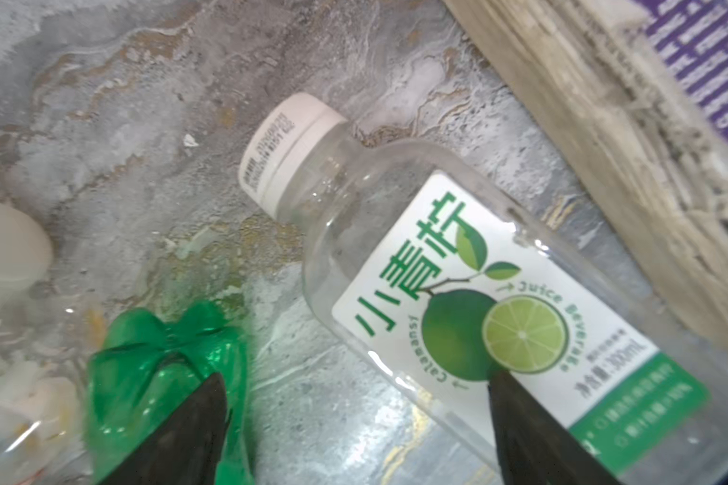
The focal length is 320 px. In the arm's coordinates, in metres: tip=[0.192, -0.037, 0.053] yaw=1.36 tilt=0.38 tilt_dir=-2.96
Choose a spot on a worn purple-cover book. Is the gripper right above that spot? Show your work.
Worn purple-cover book: at (614, 125)
Going straight down, the gripper lands at: (365, 375)
Offset right in the picture ~ 0.072 m
Offset up in the picture ~ 0.075 m
Picture right, in the arm's axes = (cos(yaw), sin(yaw)) = (cos(1.36), sin(1.36)) = (0.209, 0.978)
Picture up, in the arm's axes = (-sin(yaw), cos(yaw)) = (-0.978, 0.209)
Move = offset right * picture right + offset up * picture up = 0.072 * (0.209, 0.978) + 0.075 * (-0.978, 0.209) = (-0.058, 0.086) m
Target = tip + move = (0.192, -0.037) + (-0.058, 0.086) = (0.134, 0.049) m
Distance to move = sqrt((-0.058)**2 + 0.086**2) = 0.104 m
Lined up (within 0.02 m)? 0.104 >= 0.02, so no
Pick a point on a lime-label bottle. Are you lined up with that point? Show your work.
Lime-label bottle: at (490, 314)
Going straight down, the gripper lands at: (365, 375)
Offset right in the picture ~ 0.036 m
Offset up in the picture ~ 0.024 m
Picture right, in the arm's axes = (cos(yaw), sin(yaw)) = (cos(1.36), sin(1.36)) = (0.209, 0.978)
Picture up, in the arm's axes = (-sin(yaw), cos(yaw)) = (-0.978, 0.209)
Move = offset right * picture right + offset up * picture up = 0.036 * (0.209, 0.978) + 0.024 * (-0.978, 0.209) = (-0.016, 0.040) m
Target = tip + move = (0.192, -0.037) + (-0.016, 0.040) = (0.176, 0.003) m
Distance to move = sqrt((-0.016)**2 + 0.040**2) = 0.043 m
Lined up (within 0.02 m)? 0.043 >= 0.02, so no
